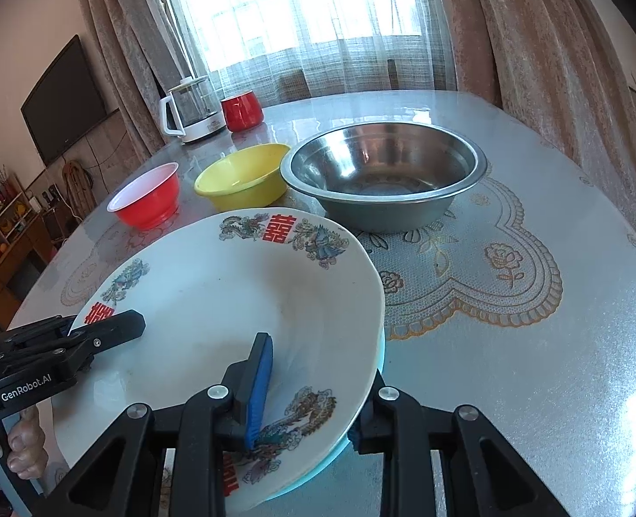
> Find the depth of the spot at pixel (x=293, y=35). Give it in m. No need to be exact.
about 0.79 m
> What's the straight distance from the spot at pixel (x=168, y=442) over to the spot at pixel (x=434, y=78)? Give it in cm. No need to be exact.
about 116 cm
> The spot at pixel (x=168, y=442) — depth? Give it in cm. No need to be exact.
about 6 cm
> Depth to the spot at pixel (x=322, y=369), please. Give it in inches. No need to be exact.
about 4 in
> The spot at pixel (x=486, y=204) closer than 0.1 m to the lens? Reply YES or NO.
NO
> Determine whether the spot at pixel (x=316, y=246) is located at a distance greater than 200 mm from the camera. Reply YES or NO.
NO
